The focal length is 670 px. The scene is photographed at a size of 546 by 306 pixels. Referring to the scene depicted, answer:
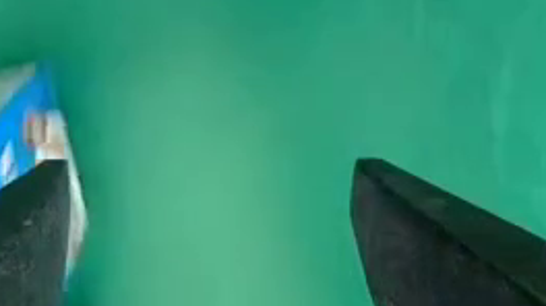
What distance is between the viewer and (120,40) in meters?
0.271

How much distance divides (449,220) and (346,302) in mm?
242

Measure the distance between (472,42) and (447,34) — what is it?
0.011m

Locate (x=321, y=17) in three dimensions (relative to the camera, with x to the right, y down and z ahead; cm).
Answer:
(1.9, -5.5, 27.6)

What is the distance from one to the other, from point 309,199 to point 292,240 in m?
0.021

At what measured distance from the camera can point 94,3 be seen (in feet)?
0.866

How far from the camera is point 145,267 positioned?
308 mm

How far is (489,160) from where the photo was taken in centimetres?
30.3

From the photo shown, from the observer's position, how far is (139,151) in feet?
0.947

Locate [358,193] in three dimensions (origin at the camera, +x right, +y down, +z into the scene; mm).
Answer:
(13, 6, 109)

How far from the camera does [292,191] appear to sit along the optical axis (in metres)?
0.301

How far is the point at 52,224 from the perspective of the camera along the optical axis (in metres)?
0.089

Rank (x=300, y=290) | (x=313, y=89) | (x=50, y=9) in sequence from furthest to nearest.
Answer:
(x=300, y=290), (x=313, y=89), (x=50, y=9)

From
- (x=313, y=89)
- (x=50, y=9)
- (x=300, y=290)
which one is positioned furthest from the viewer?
(x=300, y=290)

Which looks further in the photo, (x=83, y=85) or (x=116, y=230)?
(x=116, y=230)

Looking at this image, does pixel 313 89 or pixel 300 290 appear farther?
pixel 300 290

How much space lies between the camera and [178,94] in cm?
28.1

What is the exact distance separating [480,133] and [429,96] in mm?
28

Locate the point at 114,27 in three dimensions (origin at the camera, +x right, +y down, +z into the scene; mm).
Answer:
(-65, -52, 269)

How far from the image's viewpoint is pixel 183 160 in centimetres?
29.1

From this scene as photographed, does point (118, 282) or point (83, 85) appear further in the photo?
point (118, 282)

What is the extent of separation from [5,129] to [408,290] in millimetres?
147
